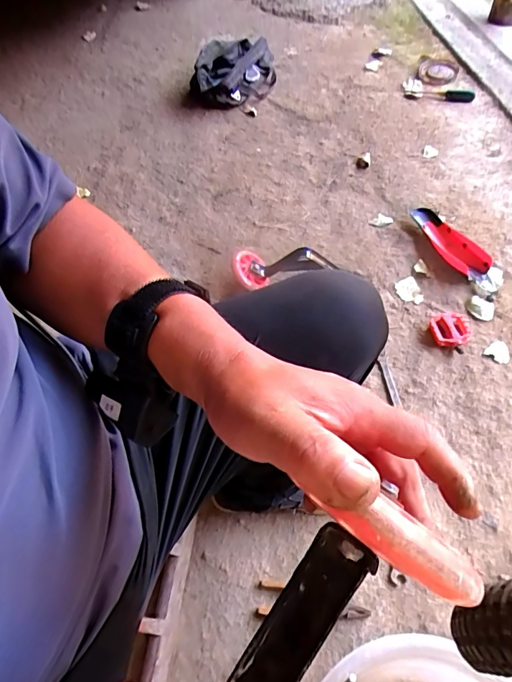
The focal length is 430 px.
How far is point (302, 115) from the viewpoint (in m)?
1.455

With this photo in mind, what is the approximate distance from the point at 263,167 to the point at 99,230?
42.16 inches

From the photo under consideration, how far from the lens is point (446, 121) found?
1264mm

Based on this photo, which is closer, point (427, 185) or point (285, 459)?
point (285, 459)

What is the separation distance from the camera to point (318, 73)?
151.9 cm

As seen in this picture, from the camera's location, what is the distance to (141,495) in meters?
0.347

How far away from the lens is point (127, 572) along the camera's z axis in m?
0.314

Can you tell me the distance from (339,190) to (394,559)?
115.8 centimetres

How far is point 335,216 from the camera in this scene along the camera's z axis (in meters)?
1.144

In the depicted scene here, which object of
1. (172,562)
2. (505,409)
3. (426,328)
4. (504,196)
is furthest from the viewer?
(504,196)

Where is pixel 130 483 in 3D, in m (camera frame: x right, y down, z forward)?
(-0.099, 0.113, 0.339)

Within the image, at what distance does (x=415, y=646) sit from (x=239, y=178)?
1.151 m

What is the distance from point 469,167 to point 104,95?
123.1 cm

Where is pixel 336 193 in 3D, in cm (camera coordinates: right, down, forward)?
(22.5, -41.1, 119.4)

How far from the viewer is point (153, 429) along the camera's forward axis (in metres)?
0.283

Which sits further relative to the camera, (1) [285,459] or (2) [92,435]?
(2) [92,435]

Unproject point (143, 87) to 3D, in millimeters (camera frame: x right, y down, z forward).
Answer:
(-404, -912, 1542)

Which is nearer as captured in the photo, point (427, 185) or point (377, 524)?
point (377, 524)

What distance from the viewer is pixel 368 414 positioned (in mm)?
223

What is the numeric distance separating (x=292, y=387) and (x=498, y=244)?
1.018 meters

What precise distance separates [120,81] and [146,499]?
5.362ft

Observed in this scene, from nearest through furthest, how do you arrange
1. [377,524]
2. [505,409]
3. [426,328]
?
[377,524] → [505,409] → [426,328]

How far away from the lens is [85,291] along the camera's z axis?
0.943 feet
